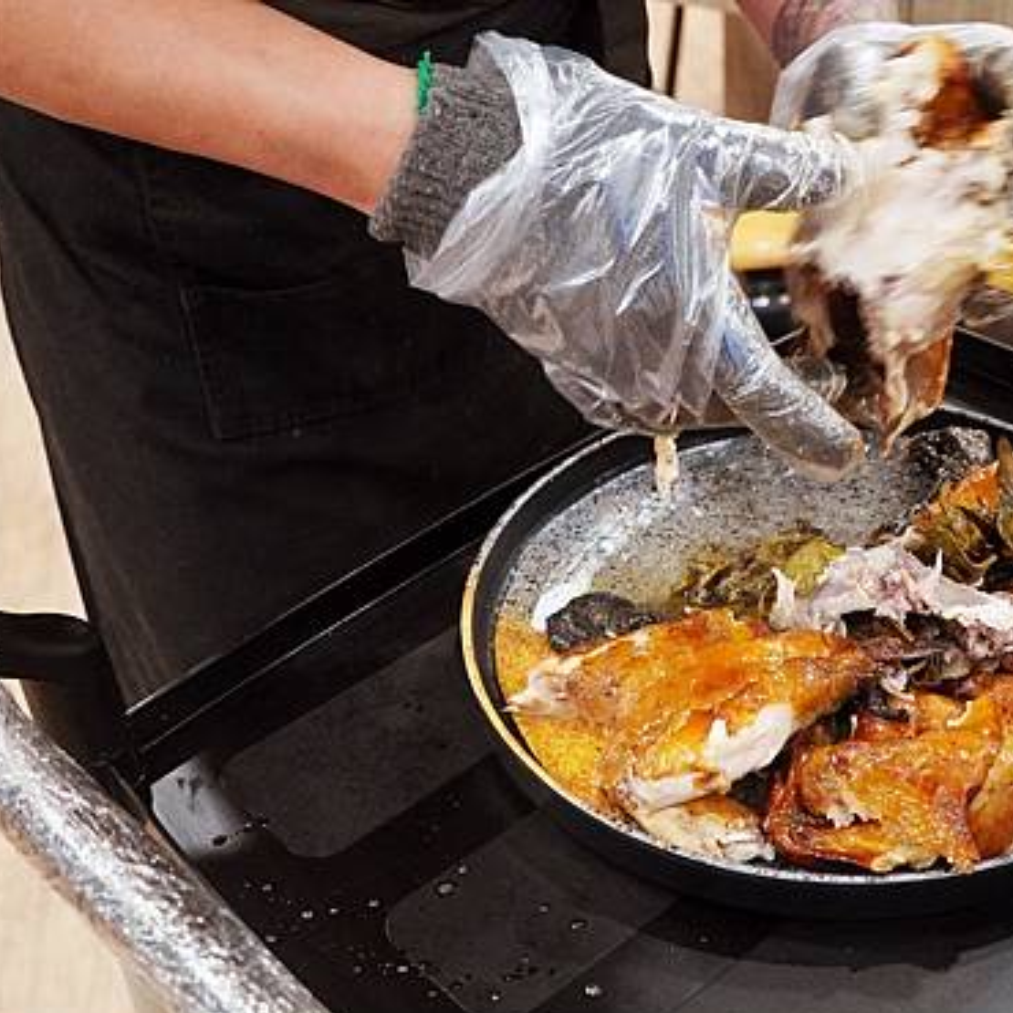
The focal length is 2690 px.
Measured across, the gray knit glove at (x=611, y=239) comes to 11 centimeters.
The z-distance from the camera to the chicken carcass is 102 centimeters.
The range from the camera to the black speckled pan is 118 centimeters.
